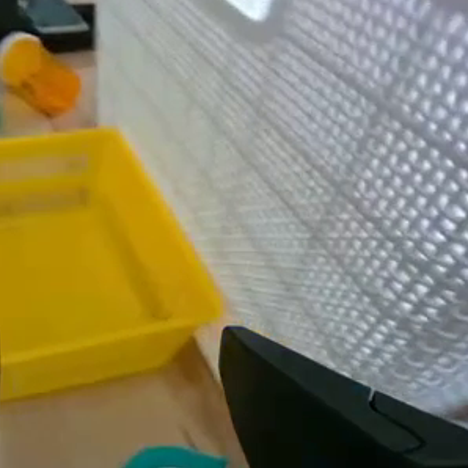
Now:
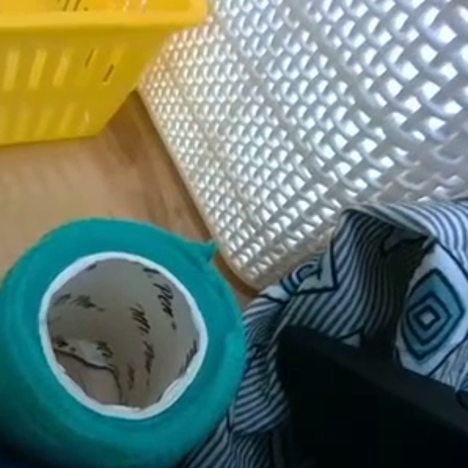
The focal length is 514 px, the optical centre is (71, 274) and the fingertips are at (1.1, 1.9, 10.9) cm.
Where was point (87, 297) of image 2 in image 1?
out of view
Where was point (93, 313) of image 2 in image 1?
out of view
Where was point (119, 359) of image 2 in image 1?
out of view
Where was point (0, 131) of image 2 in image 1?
[106, 372]
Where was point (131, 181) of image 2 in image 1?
[191, 396]
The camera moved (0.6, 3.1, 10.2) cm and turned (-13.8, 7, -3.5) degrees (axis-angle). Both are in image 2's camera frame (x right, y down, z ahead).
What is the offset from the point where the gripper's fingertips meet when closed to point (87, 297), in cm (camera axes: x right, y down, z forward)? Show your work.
In image 1: out of view, so can't triangulate
Estimated depth ≈ 10.2 cm
Right of the camera = (x - centre x) × depth / focal length = (87 - 71) × 10.2 / 514 = 0.3 cm
Down from the camera = (y - centre y) × depth / focal length = (297 - 274) × 10.2 / 514 = 0.5 cm
Offset = (right, down, depth) - fingertips = (0.3, 0.5, 10.2) - (1.1, 1.9, 10.9) = (-0.8, -1.4, -0.7) cm
If I closed now, would that point be between the fingertips? maybe
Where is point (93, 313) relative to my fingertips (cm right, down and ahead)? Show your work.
In image 1: out of view, so can't triangulate
Estimated depth ≈ 11.2 cm
Right of the camera = (x - centre x) × depth / focal length = (93 - 71) × 11.2 / 514 = 0.5 cm
Down from the camera = (y - centre y) × depth / focal length = (313 - 274) × 11.2 / 514 = 0.8 cm
Offset = (right, down, depth) - fingertips = (0.5, 0.8, 11.2) - (1.1, 1.9, 10.9) = (-0.6, -1.1, 0.3) cm
If I closed now, would that point be between the fingertips? maybe
